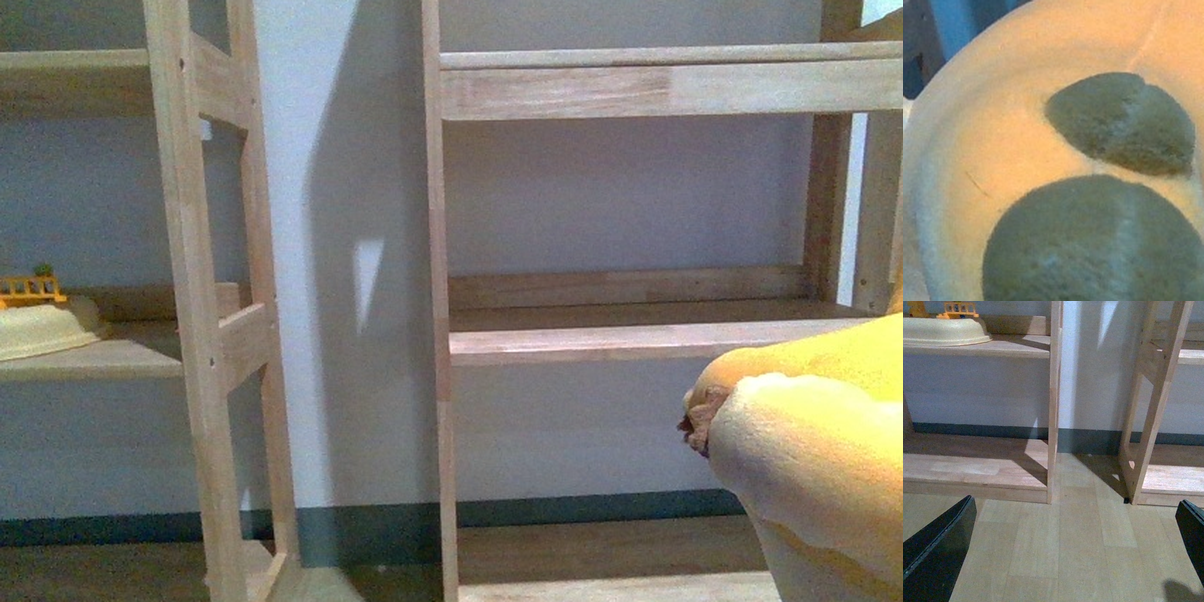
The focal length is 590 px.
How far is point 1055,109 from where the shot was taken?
0.07m

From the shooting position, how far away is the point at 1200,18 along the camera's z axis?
0.14m

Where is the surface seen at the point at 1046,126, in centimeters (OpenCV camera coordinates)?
(-0.1, -0.3, 7.4)

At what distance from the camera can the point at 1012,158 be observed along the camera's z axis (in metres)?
0.07

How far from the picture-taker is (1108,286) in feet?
0.19

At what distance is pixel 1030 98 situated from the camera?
7.9 centimetres

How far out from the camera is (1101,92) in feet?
0.24

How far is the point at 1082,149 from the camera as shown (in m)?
0.07

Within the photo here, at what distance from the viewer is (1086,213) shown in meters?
0.06

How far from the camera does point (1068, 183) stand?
2.60 inches
